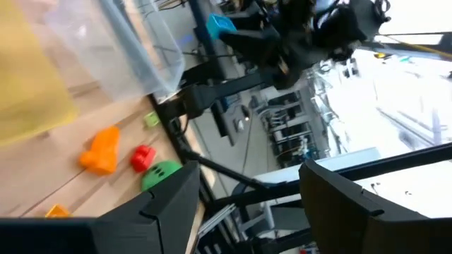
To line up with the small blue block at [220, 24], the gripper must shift left.
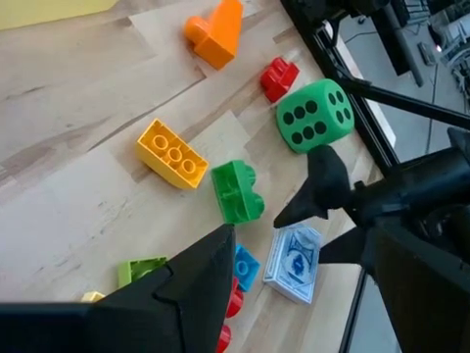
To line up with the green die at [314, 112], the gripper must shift right.
